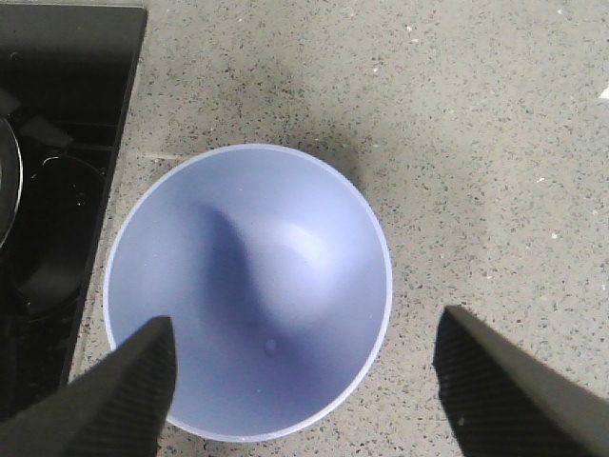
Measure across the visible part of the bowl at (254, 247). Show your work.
Actual span ~ 15.1 cm
Edges: (163, 177), (339, 403)
Span in pixels = sqrt((339 - 163)**2 + (403 - 177)**2) = 286 px
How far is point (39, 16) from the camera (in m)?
0.378
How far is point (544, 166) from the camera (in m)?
0.310
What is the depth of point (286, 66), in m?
0.348
